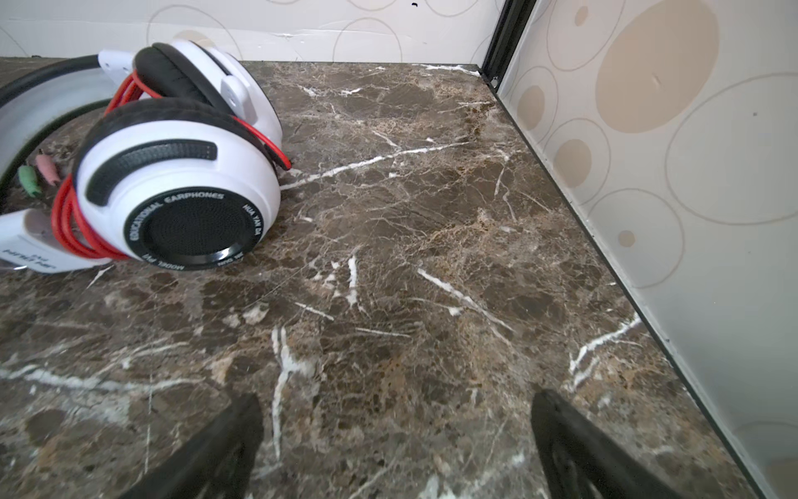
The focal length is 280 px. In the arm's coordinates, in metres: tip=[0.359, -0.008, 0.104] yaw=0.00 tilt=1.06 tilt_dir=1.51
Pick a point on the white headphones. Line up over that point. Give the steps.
White headphones: pixel (173, 200)
Where the gripper would land: (377, 424)
Offset right in the picture ≈ -0.111 m
Offset up in the picture ≈ 0.086 m
Picture right, in the arm's axes = (cos(yaw), sin(yaw)) = (cos(0.00), sin(0.00)) = (1.000, 0.000)
Picture up, in the arm's axes = (-sin(yaw), cos(yaw)) = (0.000, 1.000)
Move = offset right × picture right + offset up × picture up = -0.111 × (1.000, 0.000) + 0.086 × (0.000, 1.000) = (-0.111, 0.086) m
Goal = tip + move = (0.359, -0.008) + (-0.111, 0.086) = (0.248, 0.078) m
Distance to move = √((-0.111)² + 0.086²) = 0.140 m
Lined up before moving (within 0.02 m)? 0.140 ≥ 0.02, so no
